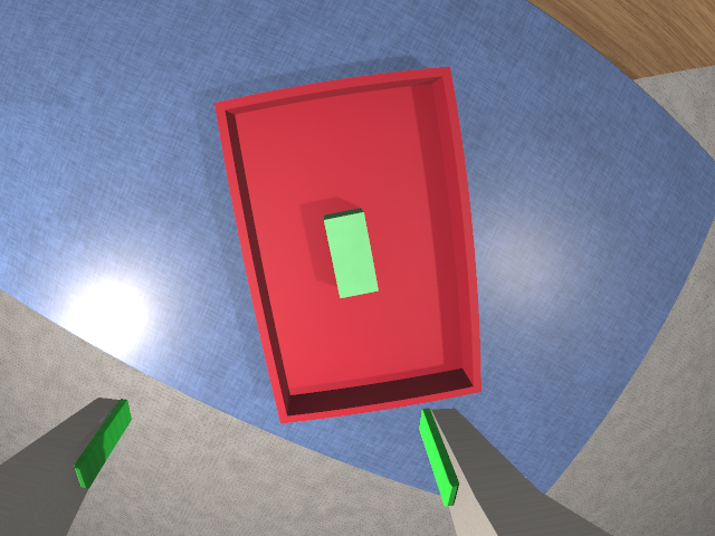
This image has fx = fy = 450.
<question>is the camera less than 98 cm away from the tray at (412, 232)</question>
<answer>yes</answer>
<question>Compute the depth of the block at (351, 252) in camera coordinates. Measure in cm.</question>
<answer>37.7 cm</answer>
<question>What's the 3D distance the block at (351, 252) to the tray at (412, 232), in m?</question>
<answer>0.069 m</answer>
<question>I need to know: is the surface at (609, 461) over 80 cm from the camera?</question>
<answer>yes</answer>
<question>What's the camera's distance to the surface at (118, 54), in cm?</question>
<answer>35.2 cm</answer>
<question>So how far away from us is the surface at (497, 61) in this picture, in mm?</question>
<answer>380 mm</answer>
